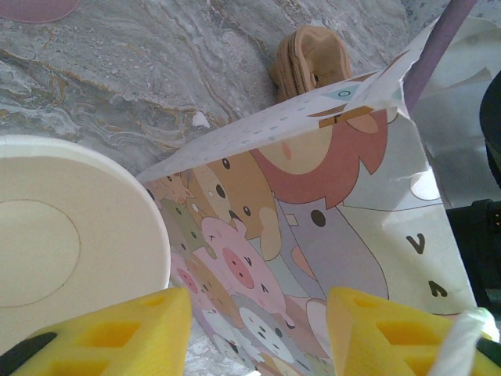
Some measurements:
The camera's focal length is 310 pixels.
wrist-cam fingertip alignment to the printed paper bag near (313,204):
2.1cm to the right and 1.7cm up
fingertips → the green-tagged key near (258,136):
not found
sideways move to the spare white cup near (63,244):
12.1cm to the left
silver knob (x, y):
not in view
